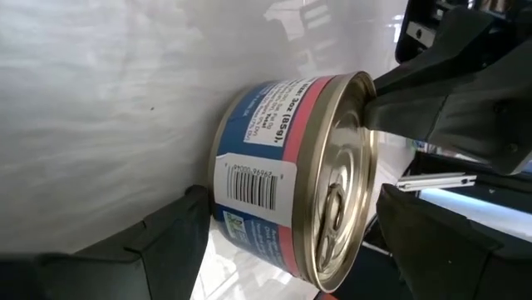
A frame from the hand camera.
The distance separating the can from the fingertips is 3.1cm.
